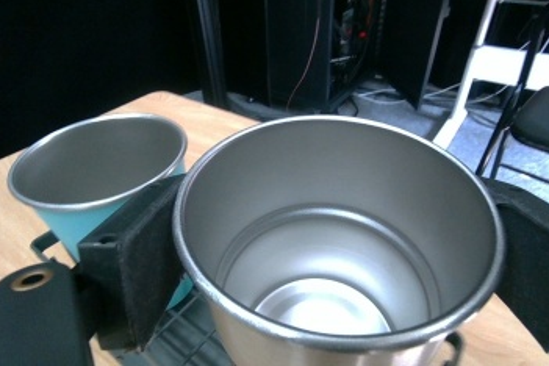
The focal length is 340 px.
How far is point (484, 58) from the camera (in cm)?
149.3
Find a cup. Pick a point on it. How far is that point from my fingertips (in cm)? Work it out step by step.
Where the fingertips would meet: pixel (320, 197), depth ~ 11.2 cm
Cup: pixel (80, 171), depth ~ 20.8 cm
Ahead = object depth - fingertip depth = 20.8 - 11.2 = 9.6 cm
Right of the fingertips ~ -14.0 cm
Down from the fingertips ~ -1.1 cm
Distance = sqrt(ahead**2 + right**2 + down**2) = sqrt(9.6**2 + (-14.0)**2 + (-1.1)**2) = 17.0 cm
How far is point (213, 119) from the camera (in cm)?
53.7
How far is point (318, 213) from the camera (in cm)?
12.4
